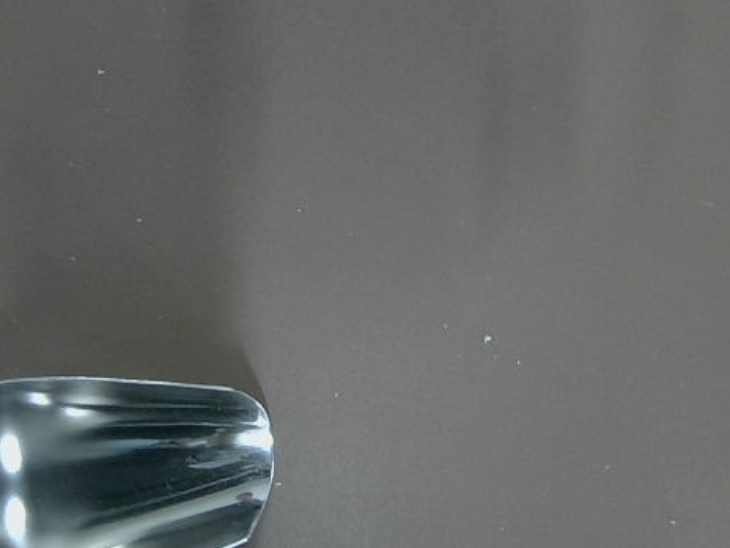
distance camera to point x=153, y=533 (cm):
30.3
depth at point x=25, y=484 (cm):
29.6
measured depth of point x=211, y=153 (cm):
30.8
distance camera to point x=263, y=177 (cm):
30.9
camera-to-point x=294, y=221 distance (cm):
31.2
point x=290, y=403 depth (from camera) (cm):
32.1
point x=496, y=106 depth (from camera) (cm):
31.0
